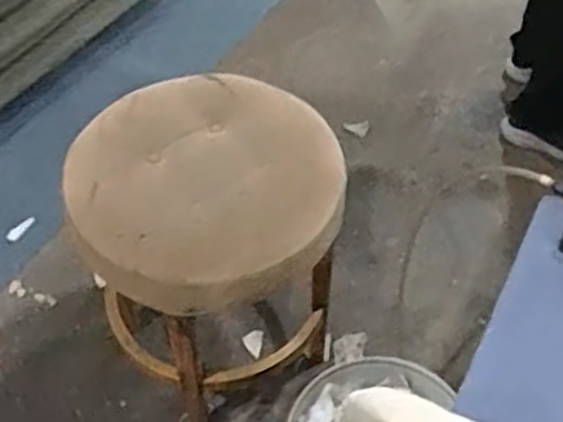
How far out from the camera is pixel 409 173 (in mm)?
2036

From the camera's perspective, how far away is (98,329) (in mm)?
1728

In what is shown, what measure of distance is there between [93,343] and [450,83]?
47.06 inches

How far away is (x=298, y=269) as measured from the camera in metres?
1.185

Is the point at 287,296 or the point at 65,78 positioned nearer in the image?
the point at 287,296

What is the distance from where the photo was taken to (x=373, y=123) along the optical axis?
82.61 inches

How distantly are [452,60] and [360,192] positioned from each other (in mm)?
537

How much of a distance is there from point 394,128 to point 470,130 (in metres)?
0.209

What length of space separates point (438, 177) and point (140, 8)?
3.383ft

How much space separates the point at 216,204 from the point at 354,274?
0.750m

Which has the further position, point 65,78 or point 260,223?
point 65,78

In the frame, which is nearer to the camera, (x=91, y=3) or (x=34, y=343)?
(x=34, y=343)

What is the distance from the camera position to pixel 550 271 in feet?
2.934

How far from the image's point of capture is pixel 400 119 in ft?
6.967

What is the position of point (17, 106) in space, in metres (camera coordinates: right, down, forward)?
(-0.706, -0.280, 2.099)

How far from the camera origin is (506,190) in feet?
6.568

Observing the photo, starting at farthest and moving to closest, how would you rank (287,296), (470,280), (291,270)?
(470,280) → (287,296) → (291,270)

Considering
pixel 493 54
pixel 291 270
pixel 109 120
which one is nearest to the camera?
pixel 291 270

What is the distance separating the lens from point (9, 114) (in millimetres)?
2091

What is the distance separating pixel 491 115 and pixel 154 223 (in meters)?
1.239

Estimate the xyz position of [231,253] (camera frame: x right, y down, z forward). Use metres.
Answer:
(-0.074, 0.064, 1.163)

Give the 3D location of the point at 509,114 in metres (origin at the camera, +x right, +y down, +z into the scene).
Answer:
(0.619, -0.263, 2.074)

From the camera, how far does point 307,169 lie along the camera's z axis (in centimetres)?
122.5
